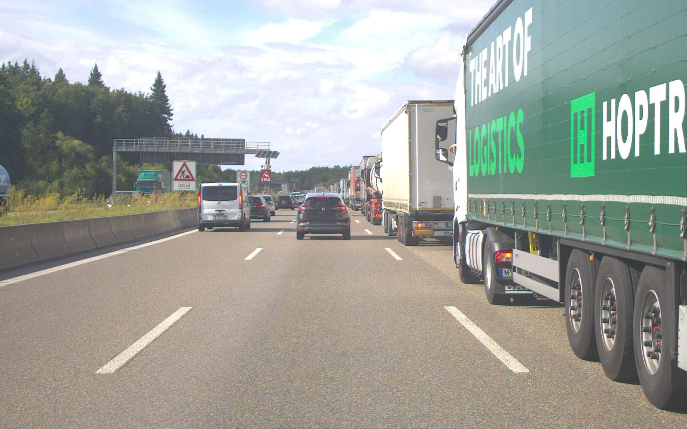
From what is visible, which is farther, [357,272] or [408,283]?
[357,272]

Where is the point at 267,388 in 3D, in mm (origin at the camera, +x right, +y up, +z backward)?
(-584, -1397, -9679)

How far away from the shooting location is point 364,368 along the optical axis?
35.2 ft

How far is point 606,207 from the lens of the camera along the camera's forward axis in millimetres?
9891

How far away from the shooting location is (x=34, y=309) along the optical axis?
645 inches

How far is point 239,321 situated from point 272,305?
230cm

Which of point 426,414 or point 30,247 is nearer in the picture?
point 426,414

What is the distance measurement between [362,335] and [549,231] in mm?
2285

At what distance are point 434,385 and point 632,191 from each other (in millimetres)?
2275

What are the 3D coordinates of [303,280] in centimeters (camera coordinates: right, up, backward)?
(-67, -123, -2149)

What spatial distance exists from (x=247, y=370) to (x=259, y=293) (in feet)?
26.6

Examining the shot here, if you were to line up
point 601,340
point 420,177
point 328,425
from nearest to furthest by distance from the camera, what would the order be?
point 328,425 < point 601,340 < point 420,177

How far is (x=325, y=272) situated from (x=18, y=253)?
6.97m

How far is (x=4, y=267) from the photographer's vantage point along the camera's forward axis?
79.6 feet

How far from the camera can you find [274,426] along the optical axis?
26.5 feet

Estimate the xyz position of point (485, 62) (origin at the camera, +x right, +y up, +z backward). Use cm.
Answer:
(216, 220, -1841)

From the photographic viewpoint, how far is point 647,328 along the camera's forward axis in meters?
9.07

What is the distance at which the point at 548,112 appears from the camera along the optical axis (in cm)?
1248

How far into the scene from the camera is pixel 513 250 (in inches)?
637

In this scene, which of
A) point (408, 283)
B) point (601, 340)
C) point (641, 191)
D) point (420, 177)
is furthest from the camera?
point (420, 177)

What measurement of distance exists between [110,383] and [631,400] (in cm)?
415

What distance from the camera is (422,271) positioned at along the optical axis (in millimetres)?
23988

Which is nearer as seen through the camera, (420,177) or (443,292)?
(443,292)
